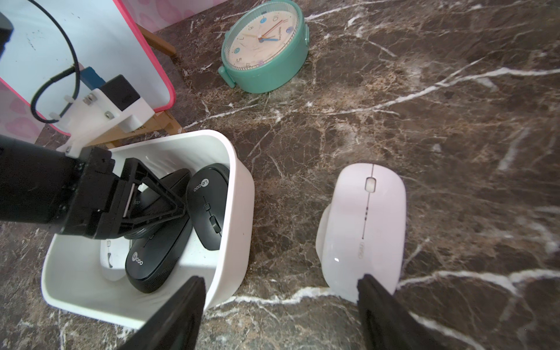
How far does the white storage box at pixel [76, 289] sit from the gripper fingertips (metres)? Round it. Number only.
0.28

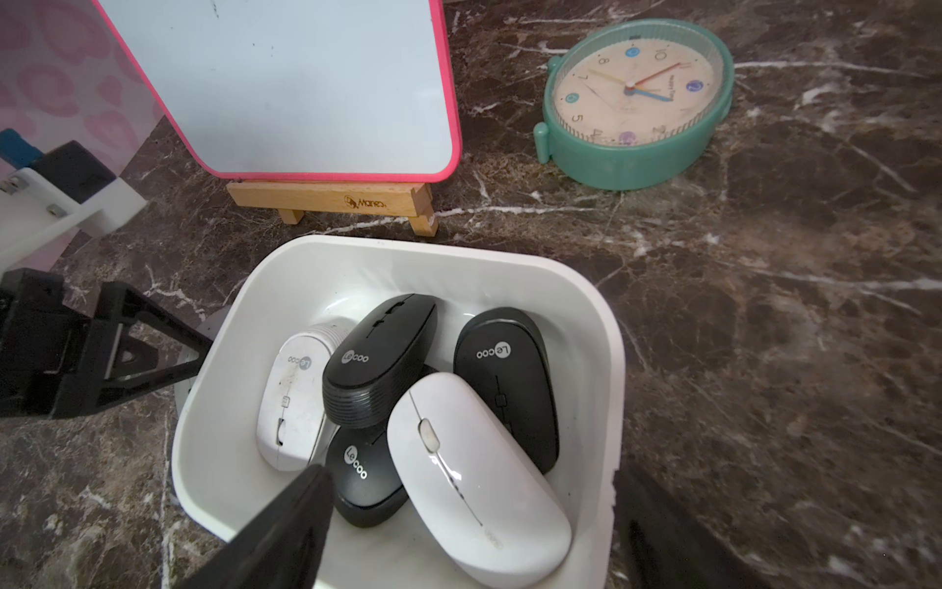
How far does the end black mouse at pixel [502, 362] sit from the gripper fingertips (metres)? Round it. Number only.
0.10

